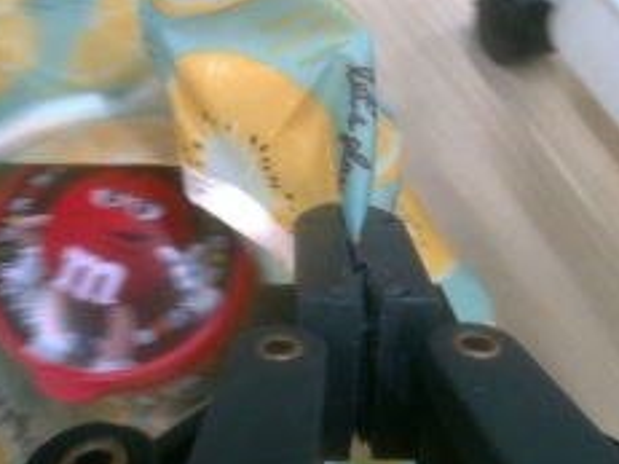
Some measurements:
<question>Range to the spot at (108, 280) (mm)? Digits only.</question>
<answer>132</answer>
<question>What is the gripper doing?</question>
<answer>It is pinching a piece of soft, printed material between its jaws.</answer>
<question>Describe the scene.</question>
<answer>A dark gripper holds crinkled light-blue material printed with yellow fruit slices. To the left is a round red item showing an M&M's character, and a pale wood-like surface is visible on the right.</answer>
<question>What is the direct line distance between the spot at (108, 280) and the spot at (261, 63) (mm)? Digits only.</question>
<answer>60</answer>
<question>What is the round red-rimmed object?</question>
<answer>It looks like a container lid with a red M&M's character on it.</answer>
